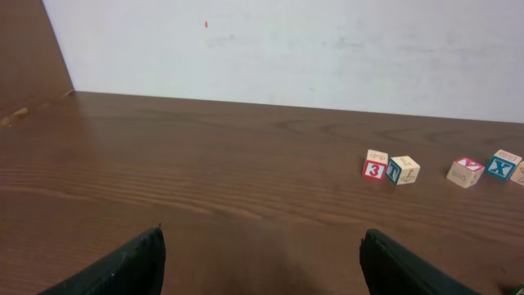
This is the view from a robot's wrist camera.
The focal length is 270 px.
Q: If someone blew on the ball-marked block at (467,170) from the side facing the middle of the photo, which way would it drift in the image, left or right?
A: right
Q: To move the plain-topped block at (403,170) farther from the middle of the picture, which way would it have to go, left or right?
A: right
